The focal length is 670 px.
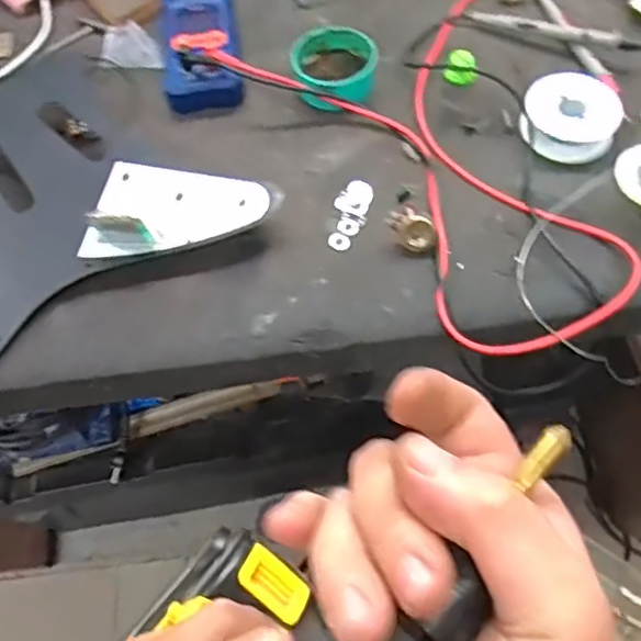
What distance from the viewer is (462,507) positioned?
7.50 inches

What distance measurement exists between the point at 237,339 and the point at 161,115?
19.9 cm

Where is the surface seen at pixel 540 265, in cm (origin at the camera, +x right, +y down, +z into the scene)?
(13.9, -3.5, 42.1)

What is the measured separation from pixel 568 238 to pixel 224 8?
318 mm

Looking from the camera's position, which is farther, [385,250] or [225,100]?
[225,100]

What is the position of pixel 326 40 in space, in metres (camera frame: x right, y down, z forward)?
(0.005, -0.211, 0.504)

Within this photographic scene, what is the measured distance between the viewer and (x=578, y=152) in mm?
461

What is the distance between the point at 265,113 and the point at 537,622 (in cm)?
41.2

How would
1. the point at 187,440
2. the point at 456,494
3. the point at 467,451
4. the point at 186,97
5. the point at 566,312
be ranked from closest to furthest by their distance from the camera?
the point at 456,494, the point at 467,451, the point at 566,312, the point at 186,97, the point at 187,440

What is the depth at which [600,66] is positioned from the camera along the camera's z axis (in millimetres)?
491

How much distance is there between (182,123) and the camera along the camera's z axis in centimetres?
49.9

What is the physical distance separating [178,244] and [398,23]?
269 millimetres

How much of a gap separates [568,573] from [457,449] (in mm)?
57

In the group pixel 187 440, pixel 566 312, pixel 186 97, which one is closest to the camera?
pixel 566 312

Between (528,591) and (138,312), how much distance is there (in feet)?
1.012

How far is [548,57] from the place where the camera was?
0.514 meters

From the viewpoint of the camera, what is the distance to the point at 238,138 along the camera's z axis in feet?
1.606

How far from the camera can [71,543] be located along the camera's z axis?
3.494 feet

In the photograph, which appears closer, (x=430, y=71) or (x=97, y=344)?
(x=97, y=344)

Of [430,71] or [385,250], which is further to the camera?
[430,71]

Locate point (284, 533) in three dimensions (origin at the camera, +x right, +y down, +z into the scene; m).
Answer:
(-0.012, 0.070, 0.218)

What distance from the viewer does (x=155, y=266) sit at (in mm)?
437

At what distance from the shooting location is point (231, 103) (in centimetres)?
50.5
